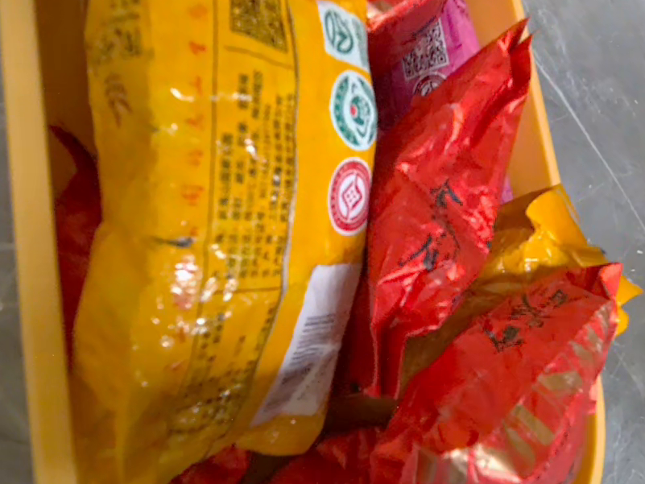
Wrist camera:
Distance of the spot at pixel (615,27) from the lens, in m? Somewhere near 0.385 meters.
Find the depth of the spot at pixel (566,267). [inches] Maybe 5.7 inches.
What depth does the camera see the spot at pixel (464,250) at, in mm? 123 millimeters from the camera.
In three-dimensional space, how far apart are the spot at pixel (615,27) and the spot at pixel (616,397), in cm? Around 26.3 centimeters, point to point.
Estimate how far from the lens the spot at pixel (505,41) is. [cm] Depth: 13.8 centimeters.
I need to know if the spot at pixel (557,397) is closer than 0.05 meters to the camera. No.
